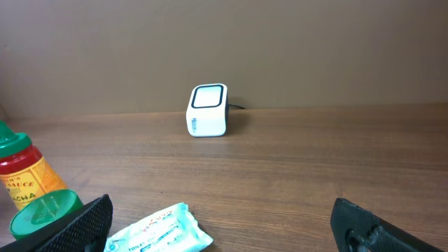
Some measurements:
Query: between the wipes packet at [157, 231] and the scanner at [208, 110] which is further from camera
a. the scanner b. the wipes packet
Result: a
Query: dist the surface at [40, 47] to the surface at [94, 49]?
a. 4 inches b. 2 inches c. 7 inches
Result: c
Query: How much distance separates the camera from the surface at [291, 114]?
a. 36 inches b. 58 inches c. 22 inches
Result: c
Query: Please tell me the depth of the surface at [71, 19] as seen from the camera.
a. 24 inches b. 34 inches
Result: a
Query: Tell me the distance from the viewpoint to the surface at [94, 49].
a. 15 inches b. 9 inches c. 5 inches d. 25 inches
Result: d
